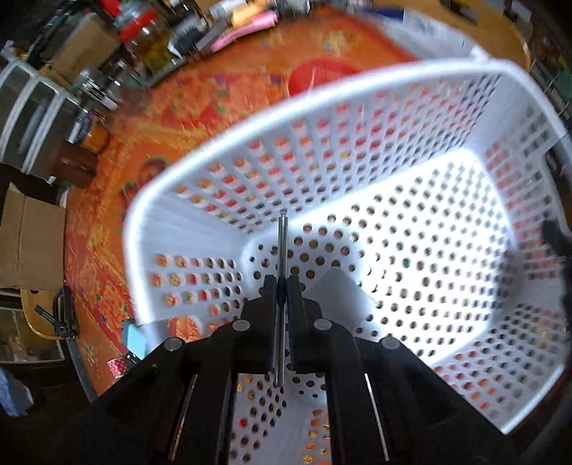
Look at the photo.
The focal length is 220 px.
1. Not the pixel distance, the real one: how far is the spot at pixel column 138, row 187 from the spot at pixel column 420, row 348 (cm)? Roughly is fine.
45 cm
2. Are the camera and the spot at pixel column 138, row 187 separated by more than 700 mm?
no
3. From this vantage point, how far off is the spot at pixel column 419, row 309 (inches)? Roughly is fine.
7 in
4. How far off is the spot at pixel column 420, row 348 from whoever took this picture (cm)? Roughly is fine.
16 cm
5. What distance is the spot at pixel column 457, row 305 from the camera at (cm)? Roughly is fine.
16 cm
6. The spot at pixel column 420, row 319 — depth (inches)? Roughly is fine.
7 in
